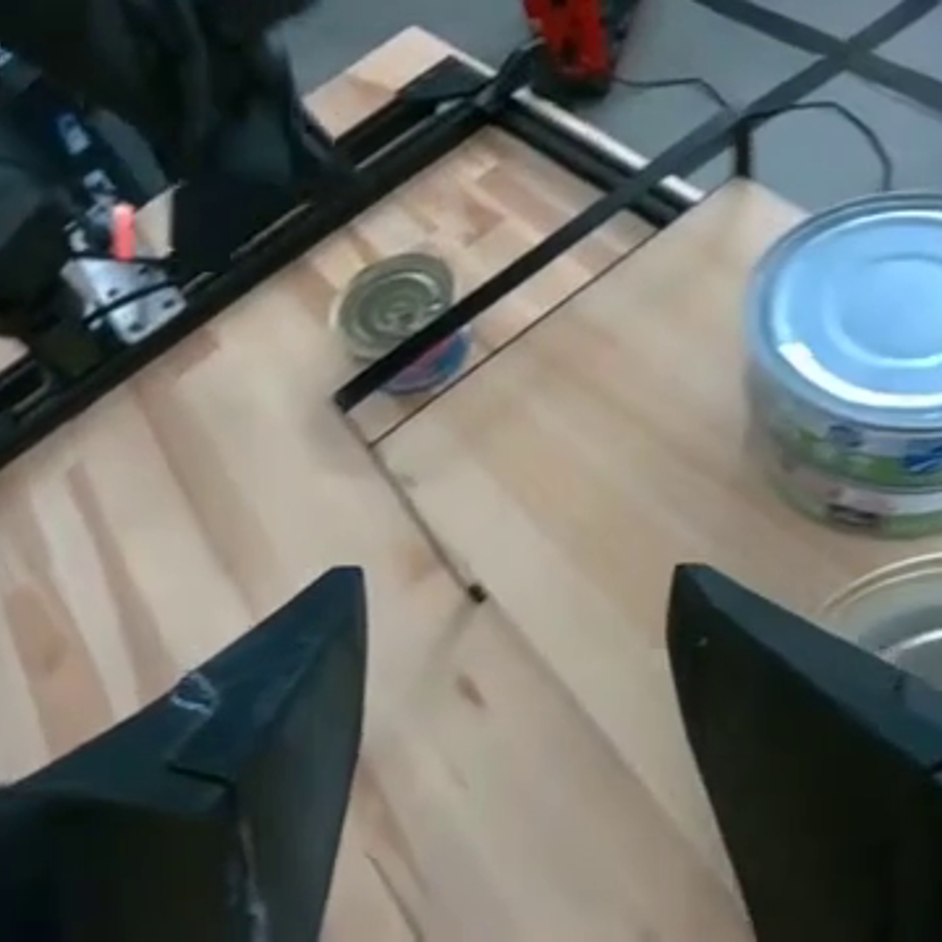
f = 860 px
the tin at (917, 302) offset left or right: right: 11.8 centimetres
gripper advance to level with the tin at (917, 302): 14.3 centimetres
